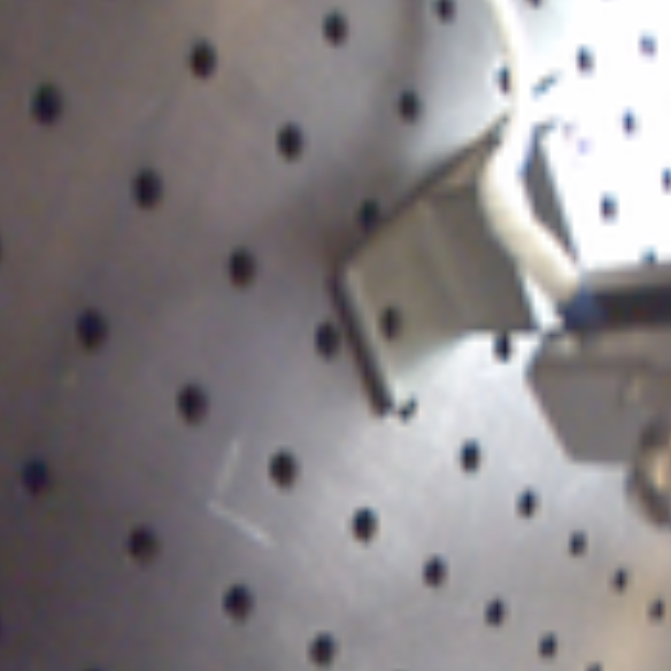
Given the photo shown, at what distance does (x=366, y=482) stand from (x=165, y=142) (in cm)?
7.3

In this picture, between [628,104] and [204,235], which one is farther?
[628,104]

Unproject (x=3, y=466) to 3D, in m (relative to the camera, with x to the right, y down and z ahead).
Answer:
(-0.062, 0.018, 0.142)

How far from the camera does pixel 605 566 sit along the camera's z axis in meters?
0.231

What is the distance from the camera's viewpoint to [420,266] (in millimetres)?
189

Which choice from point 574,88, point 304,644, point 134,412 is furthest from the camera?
point 574,88

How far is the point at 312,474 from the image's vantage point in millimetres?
178

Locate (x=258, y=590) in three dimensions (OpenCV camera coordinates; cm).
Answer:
(-1.7, 4.1, 17.0)

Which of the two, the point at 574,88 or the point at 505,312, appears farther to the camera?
the point at 574,88

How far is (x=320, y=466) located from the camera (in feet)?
0.586

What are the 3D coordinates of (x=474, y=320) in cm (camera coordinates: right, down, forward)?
(3.3, -0.3, 19.3)

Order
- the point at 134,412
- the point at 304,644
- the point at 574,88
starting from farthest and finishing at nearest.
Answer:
the point at 574,88, the point at 304,644, the point at 134,412

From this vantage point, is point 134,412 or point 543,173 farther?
point 543,173

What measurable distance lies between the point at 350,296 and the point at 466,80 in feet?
0.184

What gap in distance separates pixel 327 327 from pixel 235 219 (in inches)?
1.16

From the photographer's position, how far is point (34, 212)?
0.145 meters

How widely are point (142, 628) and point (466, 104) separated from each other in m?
0.122

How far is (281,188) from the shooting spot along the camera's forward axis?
0.173 metres

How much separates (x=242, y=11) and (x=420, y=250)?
0.058 meters

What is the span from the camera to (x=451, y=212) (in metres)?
0.184

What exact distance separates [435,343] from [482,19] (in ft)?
0.218

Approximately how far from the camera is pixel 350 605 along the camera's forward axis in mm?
183

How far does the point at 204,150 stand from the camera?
0.164 metres
